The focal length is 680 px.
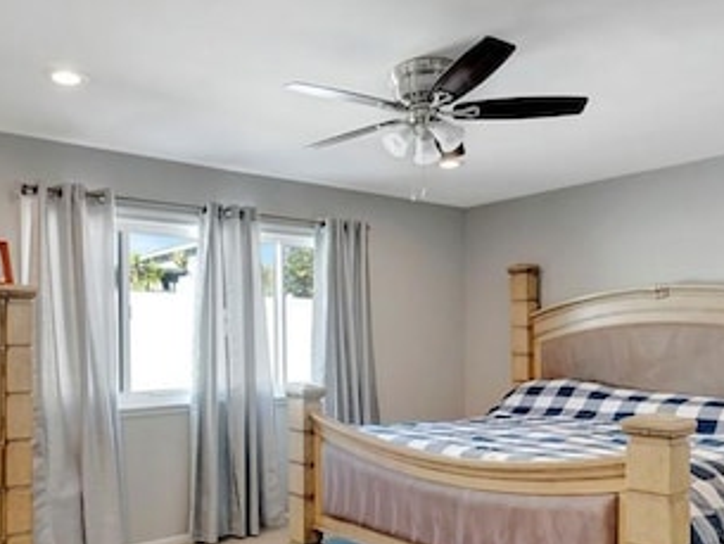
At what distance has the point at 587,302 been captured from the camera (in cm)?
465

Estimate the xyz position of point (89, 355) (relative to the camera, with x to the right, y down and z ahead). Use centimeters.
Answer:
(-142, 43, 334)

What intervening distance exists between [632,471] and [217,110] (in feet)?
7.37

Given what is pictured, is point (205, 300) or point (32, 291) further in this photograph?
point (205, 300)

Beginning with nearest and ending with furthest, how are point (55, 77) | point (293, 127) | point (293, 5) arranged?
point (293, 5)
point (55, 77)
point (293, 127)

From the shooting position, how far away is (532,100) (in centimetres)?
241

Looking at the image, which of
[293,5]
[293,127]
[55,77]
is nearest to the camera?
[293,5]

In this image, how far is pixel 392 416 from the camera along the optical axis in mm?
4931

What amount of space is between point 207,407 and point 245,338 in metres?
0.50

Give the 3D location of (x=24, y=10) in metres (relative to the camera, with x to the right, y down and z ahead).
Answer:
(-1.10, -0.84, 2.19)

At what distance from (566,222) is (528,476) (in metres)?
2.71

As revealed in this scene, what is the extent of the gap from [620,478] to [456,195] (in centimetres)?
302

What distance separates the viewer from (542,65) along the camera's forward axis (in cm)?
283

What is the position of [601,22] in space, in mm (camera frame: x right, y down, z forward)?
(781, -815, 2510)

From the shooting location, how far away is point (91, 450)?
329cm

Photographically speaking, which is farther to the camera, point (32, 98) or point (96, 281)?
point (96, 281)

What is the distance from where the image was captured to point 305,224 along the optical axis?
179 inches

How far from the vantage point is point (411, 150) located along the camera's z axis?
109 inches

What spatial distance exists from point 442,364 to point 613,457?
2923 mm

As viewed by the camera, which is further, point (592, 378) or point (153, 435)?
point (592, 378)

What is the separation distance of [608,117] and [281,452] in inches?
102

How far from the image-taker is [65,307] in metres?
3.31

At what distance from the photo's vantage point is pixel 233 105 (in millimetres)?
3086
